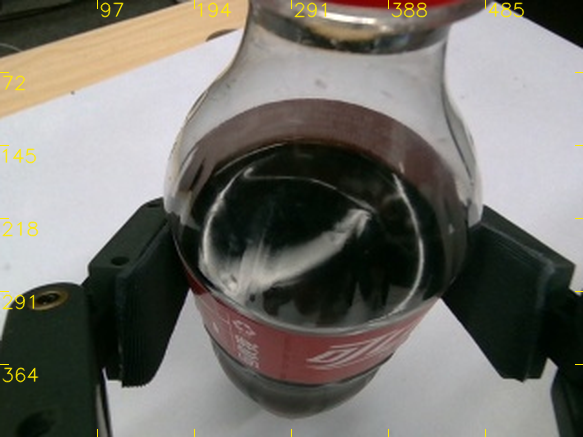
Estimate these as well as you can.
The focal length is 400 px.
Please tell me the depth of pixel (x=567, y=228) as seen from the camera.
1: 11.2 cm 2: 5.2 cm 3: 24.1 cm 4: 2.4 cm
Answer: 3
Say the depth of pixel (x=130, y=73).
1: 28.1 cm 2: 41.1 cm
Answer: 1
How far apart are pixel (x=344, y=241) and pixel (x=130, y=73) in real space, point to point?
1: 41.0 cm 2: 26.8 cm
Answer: 2
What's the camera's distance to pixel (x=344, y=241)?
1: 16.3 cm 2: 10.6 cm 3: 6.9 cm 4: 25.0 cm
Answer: 3
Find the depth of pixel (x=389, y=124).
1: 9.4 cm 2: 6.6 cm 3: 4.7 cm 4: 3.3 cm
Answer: 2
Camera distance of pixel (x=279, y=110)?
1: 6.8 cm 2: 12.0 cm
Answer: 1
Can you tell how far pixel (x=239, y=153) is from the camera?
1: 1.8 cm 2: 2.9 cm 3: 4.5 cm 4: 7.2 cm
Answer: 4
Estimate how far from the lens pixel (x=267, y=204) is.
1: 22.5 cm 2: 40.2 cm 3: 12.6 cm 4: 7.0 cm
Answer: 4
